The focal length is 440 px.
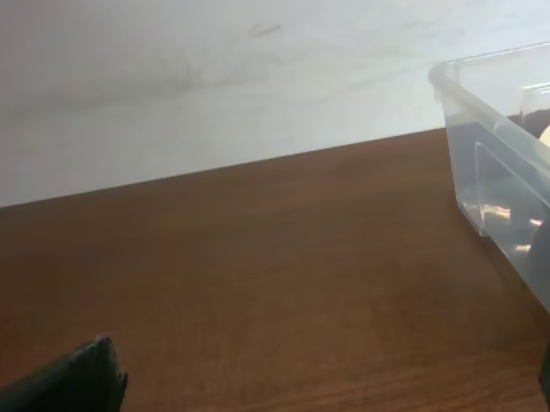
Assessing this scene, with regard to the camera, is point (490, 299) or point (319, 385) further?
point (490, 299)

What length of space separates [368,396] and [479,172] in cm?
19.2

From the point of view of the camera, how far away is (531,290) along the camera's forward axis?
0.305 m

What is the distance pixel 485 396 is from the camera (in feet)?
0.827

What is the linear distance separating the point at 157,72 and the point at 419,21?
341 mm

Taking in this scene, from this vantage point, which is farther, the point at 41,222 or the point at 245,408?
the point at 41,222

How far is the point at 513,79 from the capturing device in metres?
0.388

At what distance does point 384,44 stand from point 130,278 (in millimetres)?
406

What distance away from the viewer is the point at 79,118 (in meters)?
0.632

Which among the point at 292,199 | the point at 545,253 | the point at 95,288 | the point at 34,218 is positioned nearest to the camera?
the point at 545,253

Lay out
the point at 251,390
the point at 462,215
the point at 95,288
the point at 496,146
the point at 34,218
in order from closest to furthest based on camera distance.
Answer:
the point at 496,146 → the point at 251,390 → the point at 462,215 → the point at 95,288 → the point at 34,218

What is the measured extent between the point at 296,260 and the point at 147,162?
331mm

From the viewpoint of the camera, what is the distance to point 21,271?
1.716 feet

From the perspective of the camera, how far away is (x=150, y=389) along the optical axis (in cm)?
32.7

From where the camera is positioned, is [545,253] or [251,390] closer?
[545,253]

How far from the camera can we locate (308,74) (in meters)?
0.577

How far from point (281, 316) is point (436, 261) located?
0.456 ft

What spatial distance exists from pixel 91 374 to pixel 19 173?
0.677 meters

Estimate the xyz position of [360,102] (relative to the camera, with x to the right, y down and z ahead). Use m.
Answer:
(0.116, -0.141, 0.591)

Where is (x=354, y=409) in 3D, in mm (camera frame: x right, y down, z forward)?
(50, 126, 269)

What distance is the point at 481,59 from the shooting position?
0.383 m

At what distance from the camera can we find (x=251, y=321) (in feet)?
1.185

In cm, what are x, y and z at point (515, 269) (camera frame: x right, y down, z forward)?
(19.4, 5.2, 33.4)
